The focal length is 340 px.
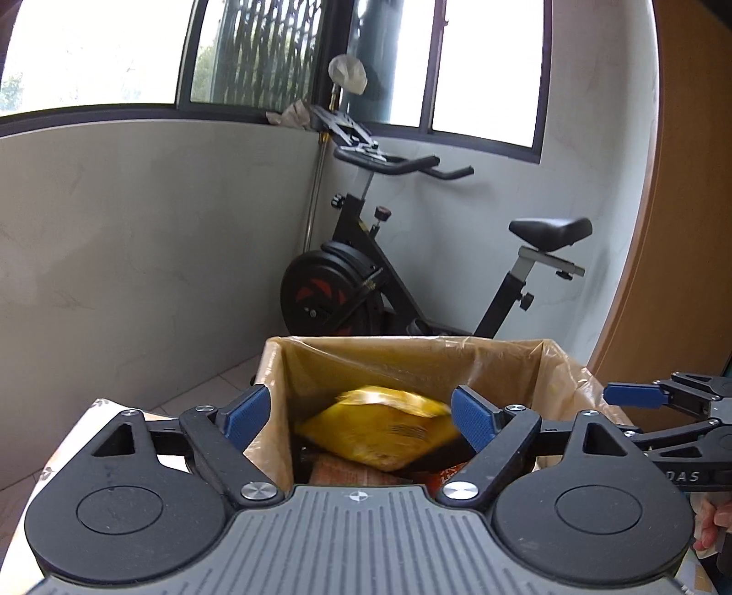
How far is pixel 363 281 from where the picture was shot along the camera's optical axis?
1.124m

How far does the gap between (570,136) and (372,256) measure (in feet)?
2.666

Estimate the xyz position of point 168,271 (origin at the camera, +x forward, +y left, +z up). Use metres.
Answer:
(0.983, 0.634, 0.121)

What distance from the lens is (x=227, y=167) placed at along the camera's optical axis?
104.4cm

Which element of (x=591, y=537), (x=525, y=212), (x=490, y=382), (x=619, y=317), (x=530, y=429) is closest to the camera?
(x=591, y=537)

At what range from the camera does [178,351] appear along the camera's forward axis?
3.631 ft

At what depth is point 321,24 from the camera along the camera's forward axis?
1275 millimetres

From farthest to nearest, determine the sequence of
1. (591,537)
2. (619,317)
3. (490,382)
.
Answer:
(619,317), (490,382), (591,537)

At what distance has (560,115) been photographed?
879 millimetres

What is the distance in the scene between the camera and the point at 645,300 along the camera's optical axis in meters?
0.455

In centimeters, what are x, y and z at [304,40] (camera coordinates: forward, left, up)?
(129.5, 28.9, 133.2)

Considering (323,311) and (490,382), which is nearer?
(490,382)

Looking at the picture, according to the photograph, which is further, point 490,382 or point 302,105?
point 302,105

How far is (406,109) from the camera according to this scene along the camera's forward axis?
1.315 metres

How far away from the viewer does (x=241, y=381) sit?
53.13 inches

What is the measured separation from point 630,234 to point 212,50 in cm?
153.6

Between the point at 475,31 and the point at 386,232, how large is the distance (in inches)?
39.19

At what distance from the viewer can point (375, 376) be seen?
0.307 meters

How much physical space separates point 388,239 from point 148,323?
96.7cm

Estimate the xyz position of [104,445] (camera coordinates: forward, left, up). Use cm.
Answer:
(6.6, 6.9, -3.6)

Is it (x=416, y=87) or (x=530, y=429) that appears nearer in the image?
(x=530, y=429)

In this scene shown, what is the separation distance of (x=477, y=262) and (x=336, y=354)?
1.008m

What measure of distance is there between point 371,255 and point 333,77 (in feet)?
2.850
